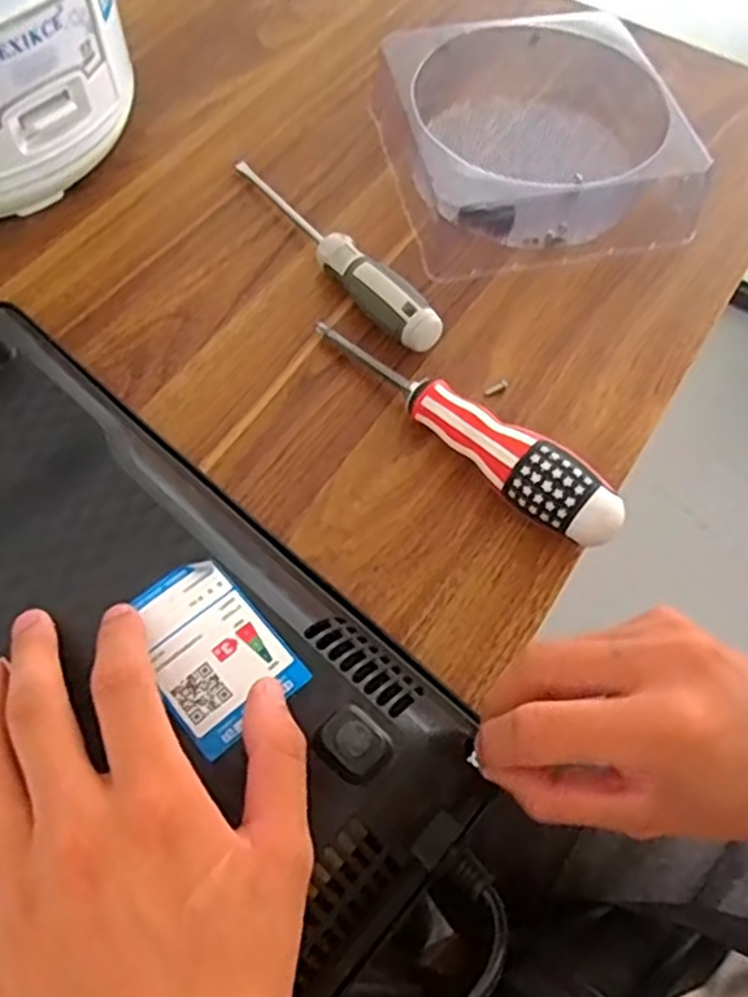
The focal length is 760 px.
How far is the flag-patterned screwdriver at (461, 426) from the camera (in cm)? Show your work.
Edge pixels: (317, 331), (625, 516)
Actual span across the line of sight: about 17.5 cm
Span in pixels = sqrt((625 - 317)^2 + (516 - 331)^2) = 359 px
Depth = focal length * actual span / span in pixels = 760 * 17.5 / 359 = 37.0 cm
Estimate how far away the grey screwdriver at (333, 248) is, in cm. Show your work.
Edge pixels: (236, 163), (436, 343)
Actual span across the line of sight: about 15.3 cm
Span in pixels = sqrt((436 - 236)^2 + (343 - 163)^2) = 269 px
Depth = focal length * actual span / span in pixels = 760 * 15.3 / 269 = 43.2 cm
